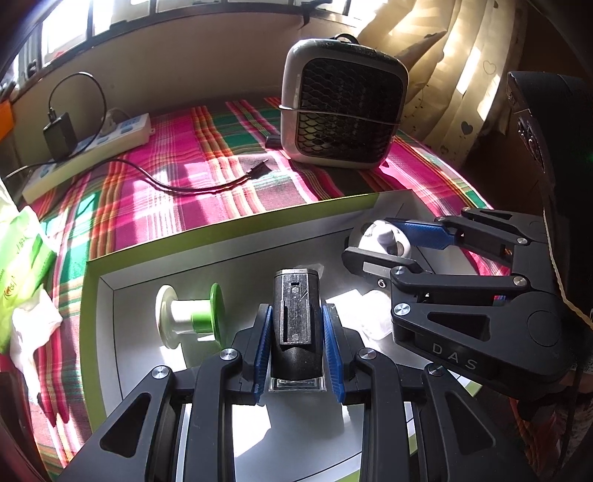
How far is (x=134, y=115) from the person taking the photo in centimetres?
30.9

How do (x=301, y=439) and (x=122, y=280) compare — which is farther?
(x=122, y=280)

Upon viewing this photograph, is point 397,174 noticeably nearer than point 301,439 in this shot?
No

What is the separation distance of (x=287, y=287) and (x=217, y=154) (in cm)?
18.5

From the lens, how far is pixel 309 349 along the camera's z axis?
98 millimetres

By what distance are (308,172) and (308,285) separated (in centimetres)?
13.6

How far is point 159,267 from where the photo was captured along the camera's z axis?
125mm

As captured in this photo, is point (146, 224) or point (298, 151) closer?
point (146, 224)

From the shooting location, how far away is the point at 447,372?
2.40 inches

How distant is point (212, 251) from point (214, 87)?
41.5 cm

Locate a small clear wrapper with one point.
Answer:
(367, 314)

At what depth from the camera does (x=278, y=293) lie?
0.117m

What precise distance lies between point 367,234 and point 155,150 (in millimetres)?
267

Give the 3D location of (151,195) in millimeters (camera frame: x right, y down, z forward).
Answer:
(-135, -52, 176)

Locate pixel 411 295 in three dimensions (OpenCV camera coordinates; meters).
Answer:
(0.052, 0.019, 0.091)

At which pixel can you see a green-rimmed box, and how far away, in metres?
(222, 237), 0.129 metres

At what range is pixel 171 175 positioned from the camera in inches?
7.73

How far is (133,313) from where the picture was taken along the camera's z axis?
114mm

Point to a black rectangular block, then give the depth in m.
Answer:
(296, 314), 0.107 m

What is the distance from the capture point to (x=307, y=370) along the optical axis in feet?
0.305
